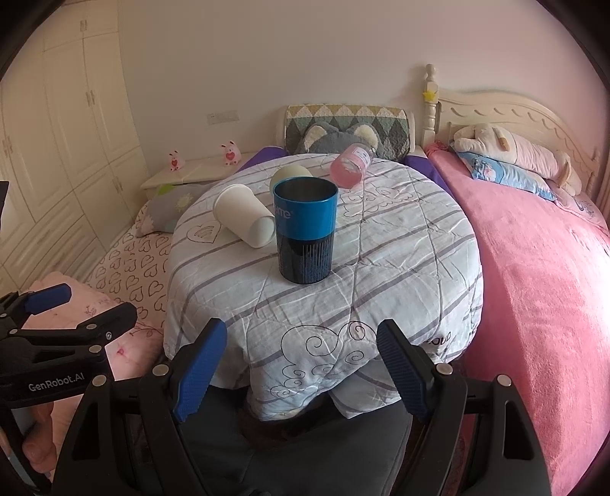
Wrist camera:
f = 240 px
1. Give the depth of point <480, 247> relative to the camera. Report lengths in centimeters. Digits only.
54.9
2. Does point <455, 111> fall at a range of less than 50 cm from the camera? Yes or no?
No.
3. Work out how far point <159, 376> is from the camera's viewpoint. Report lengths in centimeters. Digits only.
6.6
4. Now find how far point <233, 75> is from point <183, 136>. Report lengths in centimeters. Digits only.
64.0
